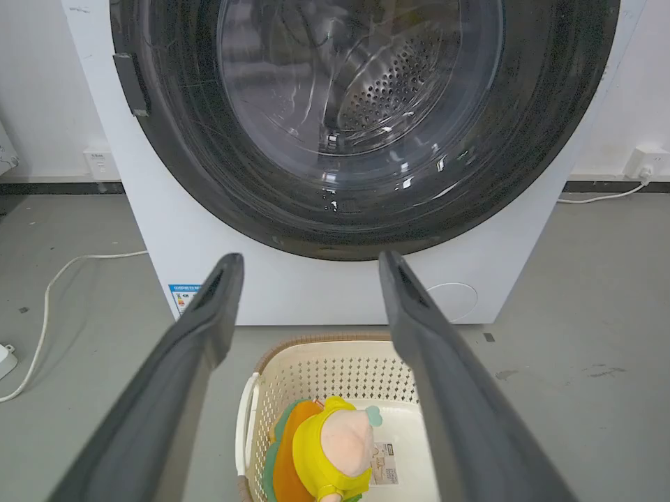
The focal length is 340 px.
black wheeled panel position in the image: Can't see any black wheeled panel
depth at pixel (366,249): 0.470 m
the door at (358,104) camera distance: 0.430 m
